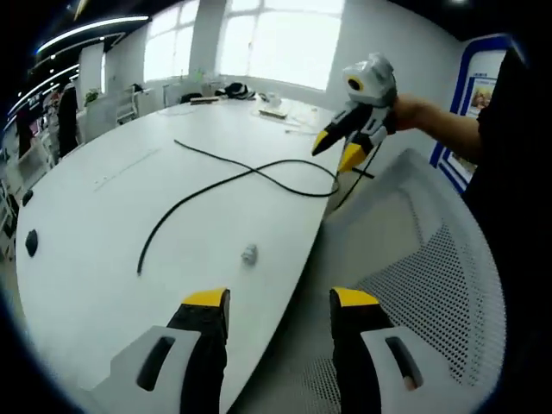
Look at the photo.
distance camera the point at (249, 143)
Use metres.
~0.620 metres.
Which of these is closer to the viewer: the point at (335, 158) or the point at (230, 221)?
The point at (230, 221).
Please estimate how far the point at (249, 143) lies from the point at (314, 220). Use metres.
~0.392 metres.
